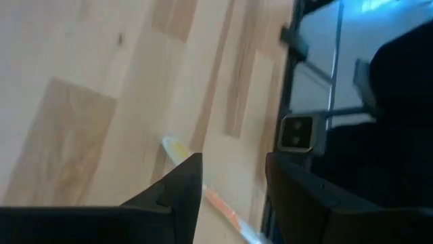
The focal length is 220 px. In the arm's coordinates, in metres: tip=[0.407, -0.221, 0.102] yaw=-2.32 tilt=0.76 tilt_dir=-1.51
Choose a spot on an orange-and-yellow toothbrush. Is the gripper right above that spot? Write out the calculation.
Orange-and-yellow toothbrush: pixel (218, 202)
Going straight down, the gripper lands at: (165, 162)
Offset right in the picture: about 0.059 m
Offset up in the picture: about -0.040 m
Picture right, in the arm's axes = (cos(yaw), sin(yaw)) = (cos(-2.32), sin(-2.32)) = (-0.681, -0.732)
Picture up, in the arm's axes = (-sin(yaw), cos(yaw)) = (0.732, -0.681)
Move = offset right * picture right + offset up * picture up = 0.059 * (-0.681, -0.732) + (-0.040) * (0.732, -0.681) = (-0.069, -0.016) m
Target = tip + move = (0.407, -0.221) + (-0.069, -0.016) = (0.338, -0.237) m
Length of the move = sqrt((-0.069)^2 + (-0.016)^2) = 0.071 m
Lined up (within 0.02 m)? 0.071 >= 0.02, so no
